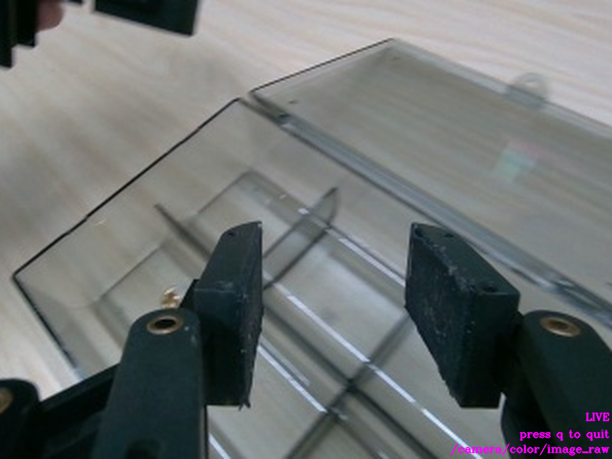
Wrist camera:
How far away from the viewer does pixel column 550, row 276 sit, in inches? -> 7.0
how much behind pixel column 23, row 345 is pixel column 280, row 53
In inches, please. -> 3.6
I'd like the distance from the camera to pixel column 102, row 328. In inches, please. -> 7.5
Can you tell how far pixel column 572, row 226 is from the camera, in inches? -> 7.5
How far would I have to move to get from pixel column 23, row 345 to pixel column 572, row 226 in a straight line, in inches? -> 10.3
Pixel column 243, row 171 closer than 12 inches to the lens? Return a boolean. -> true
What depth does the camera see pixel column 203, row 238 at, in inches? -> 8.3
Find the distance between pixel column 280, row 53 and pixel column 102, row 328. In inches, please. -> 8.1
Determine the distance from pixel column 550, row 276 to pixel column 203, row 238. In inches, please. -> 6.3
